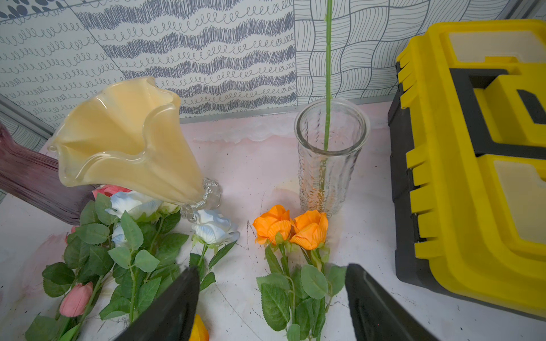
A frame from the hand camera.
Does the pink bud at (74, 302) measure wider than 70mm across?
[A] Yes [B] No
B
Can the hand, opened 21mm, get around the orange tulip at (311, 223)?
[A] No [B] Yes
A
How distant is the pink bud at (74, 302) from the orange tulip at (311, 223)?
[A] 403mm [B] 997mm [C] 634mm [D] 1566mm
A
